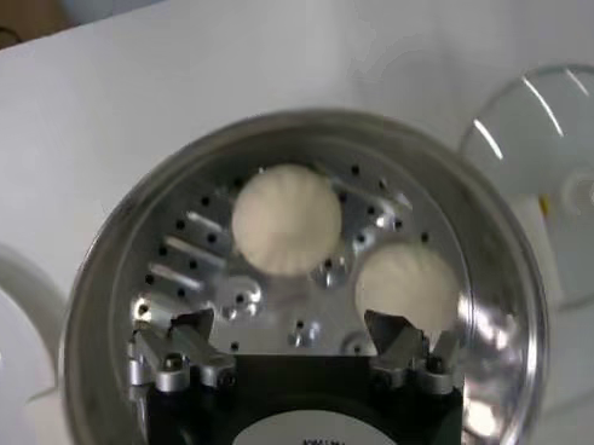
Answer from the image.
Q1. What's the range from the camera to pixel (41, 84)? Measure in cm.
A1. The depth of pixel (41, 84) is 39.5 cm.

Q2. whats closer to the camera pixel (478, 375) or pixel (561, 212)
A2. Measured from the camera, the closer of pixel (478, 375) and pixel (561, 212) is pixel (478, 375).

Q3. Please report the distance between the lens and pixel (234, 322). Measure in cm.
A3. The distance between the lens and pixel (234, 322) is 29.9 cm.

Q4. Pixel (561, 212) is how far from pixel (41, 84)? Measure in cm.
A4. The segment joining pixel (41, 84) and pixel (561, 212) has a length of 60.0 cm.

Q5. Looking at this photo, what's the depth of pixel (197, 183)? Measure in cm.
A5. The depth at pixel (197, 183) is 28.1 cm.

